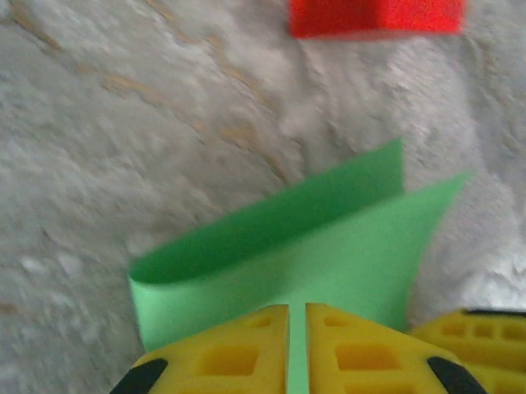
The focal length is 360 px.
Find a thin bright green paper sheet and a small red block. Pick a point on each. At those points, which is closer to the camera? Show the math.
Thin bright green paper sheet: at (339, 241), depth ≈ 12.0 cm
Small red block: at (352, 4), depth ≈ 7.2 cm
Comparison: 7.2 < 12.0
Closer: small red block
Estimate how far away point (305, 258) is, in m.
0.112
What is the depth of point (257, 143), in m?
0.091
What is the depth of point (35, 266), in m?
0.068
